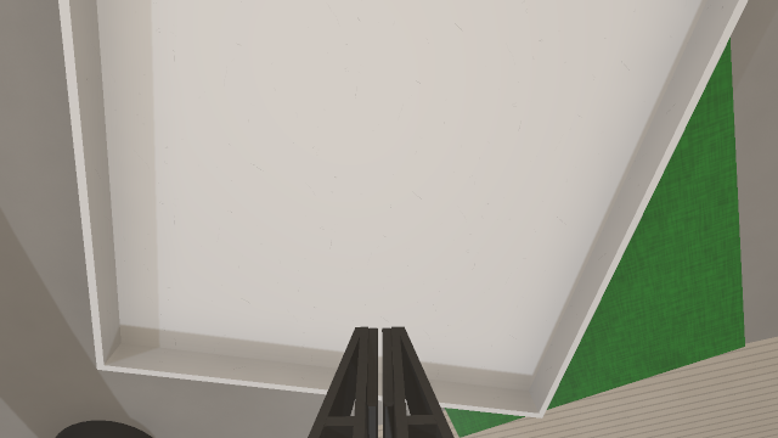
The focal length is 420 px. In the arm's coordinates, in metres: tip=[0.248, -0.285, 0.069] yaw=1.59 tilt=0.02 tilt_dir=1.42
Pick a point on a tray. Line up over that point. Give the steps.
Tray: pixel (371, 179)
Going straight down, the gripper lands at: (372, 168)
Offset right in the picture ≈ -0.001 m
Offset up in the picture ≈ -0.006 m
Picture right, in the arm's axes = (cos(yaw), sin(yaw)) = (cos(1.59), sin(1.59)) = (-0.019, 1.000)
Picture up, in the arm's axes = (-sin(yaw), cos(yaw)) = (-1.000, -0.019)
Move = offset right × picture right + offset up × picture up = -0.001 × (-0.019, 1.000) + (-0.006) × (-1.000, -0.019) = (0.006, -0.001) m
Goal = tip + move = (0.248, -0.285) + (0.006, -0.001) = (0.254, -0.286) m
Distance to move = √(0.006² + (-0.001)²) = 0.006 m
Lined up already (within 0.02 m)? 0.006 < 0.02, so yes
